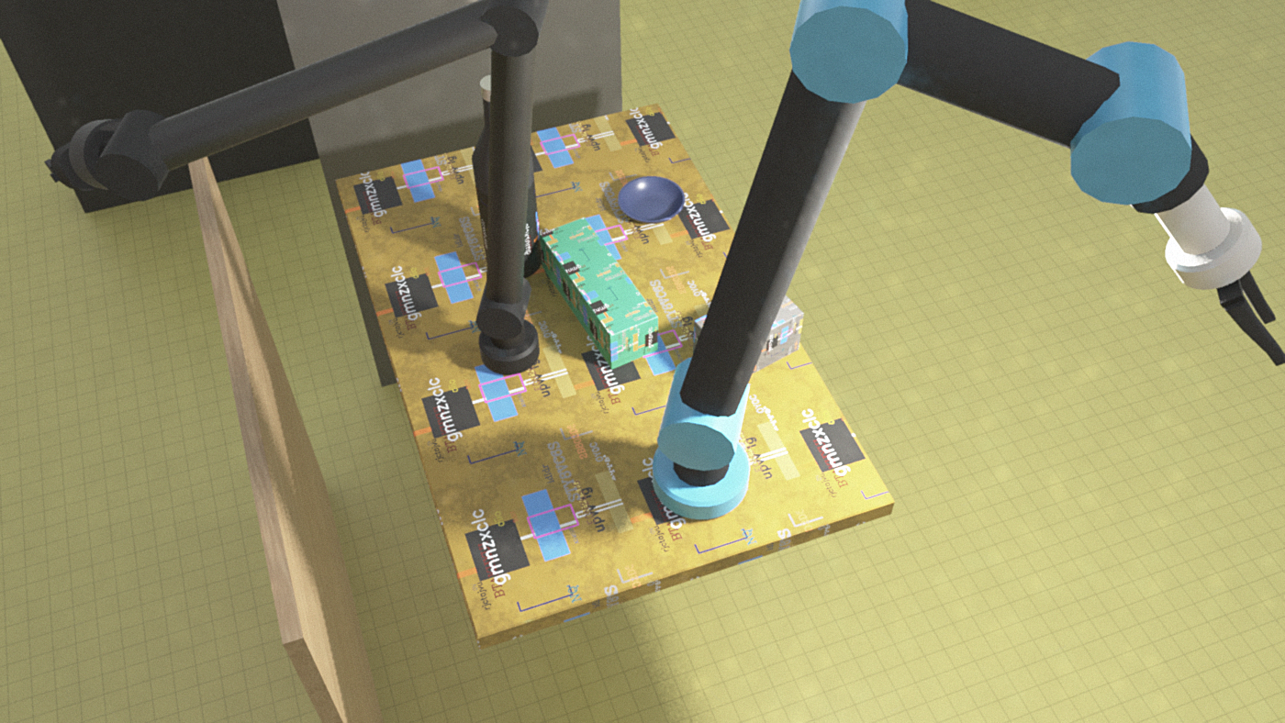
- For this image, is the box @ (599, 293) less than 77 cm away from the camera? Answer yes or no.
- no
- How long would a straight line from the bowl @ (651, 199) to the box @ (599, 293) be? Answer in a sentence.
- The segment joining the bowl @ (651, 199) and the box @ (599, 293) has a length of 26 cm.
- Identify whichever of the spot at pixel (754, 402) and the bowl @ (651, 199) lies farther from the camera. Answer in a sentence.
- Seen from the camera, of the spot at pixel (754, 402) and the bowl @ (651, 199) the further one is the bowl @ (651, 199).
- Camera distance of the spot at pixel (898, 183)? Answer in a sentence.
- The spot at pixel (898, 183) appears at a camera distance of 285 cm.
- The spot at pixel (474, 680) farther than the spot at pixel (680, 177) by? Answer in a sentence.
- The difference in camera distance, the spot at pixel (474, 680) minus the spot at pixel (680, 177), is 27 cm.
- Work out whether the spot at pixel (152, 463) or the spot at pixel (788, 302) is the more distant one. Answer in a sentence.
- Depth comparison of the spot at pixel (152, 463) and the spot at pixel (788, 302): the farther is the spot at pixel (152, 463).
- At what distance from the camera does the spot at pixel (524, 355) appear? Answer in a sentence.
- From where the picture was taken, the spot at pixel (524, 355) is about 154 cm away.
